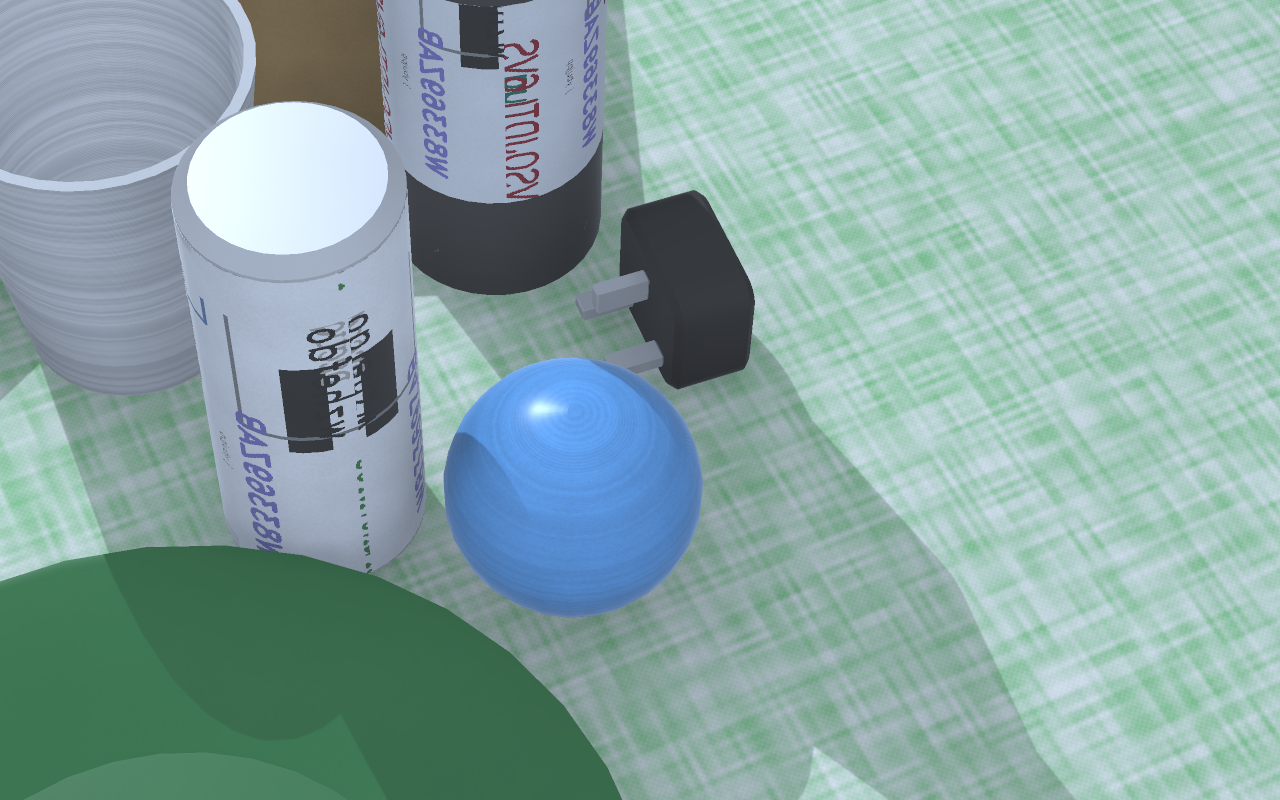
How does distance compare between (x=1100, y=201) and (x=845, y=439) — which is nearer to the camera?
(x=845, y=439)

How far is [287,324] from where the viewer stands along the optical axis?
60.9 cm

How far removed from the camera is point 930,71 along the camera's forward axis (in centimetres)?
81.6

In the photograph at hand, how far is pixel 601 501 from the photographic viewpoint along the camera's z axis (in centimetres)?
65.2

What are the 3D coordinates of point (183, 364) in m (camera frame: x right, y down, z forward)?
(-0.123, -0.010, 0.732)

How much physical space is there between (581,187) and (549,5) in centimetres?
8.0

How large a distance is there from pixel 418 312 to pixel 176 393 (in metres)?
0.071

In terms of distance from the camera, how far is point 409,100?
708 mm

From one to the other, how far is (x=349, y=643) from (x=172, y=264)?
107mm

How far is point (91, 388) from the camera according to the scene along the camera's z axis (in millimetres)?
736

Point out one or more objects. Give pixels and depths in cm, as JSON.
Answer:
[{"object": "plug", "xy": [678, 293], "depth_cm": 71.5}, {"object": "ball", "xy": [573, 487], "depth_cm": 65.1}]

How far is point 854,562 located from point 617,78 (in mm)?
181

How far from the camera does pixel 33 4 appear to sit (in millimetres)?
702

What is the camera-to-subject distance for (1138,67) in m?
0.819

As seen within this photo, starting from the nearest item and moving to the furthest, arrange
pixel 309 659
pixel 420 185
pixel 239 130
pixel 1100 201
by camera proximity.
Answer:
1. pixel 239 130
2. pixel 309 659
3. pixel 420 185
4. pixel 1100 201

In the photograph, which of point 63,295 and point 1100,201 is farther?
point 1100,201

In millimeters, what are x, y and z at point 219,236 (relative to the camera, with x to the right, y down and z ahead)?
(-93, -36, 598)

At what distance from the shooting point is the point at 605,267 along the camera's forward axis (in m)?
0.768
